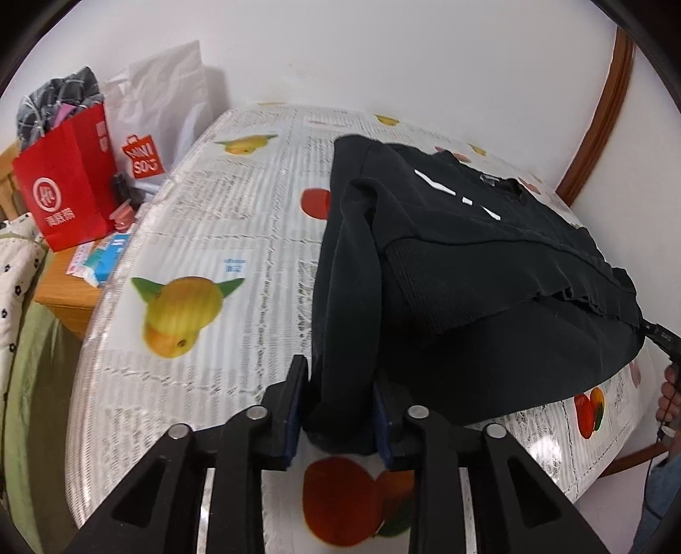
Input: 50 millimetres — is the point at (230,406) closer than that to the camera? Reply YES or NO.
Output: NO
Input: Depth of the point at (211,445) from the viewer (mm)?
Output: Estimated at 63 millimetres.
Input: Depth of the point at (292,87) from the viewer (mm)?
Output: Depth: 403 millimetres.
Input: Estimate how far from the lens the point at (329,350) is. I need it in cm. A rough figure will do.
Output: 9 centimetres, roughly.
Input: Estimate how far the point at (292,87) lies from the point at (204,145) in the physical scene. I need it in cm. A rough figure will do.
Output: Approximately 27 centimetres.
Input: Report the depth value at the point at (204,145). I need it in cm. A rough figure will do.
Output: Roughly 28 centimetres.
